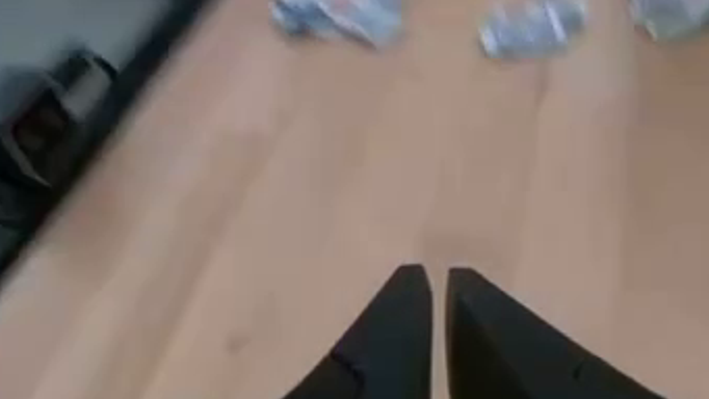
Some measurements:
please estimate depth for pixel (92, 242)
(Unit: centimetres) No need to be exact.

33 centimetres

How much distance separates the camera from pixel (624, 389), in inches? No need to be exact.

3 inches

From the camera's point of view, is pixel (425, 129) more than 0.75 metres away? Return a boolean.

False

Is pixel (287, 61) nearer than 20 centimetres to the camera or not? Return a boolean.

False

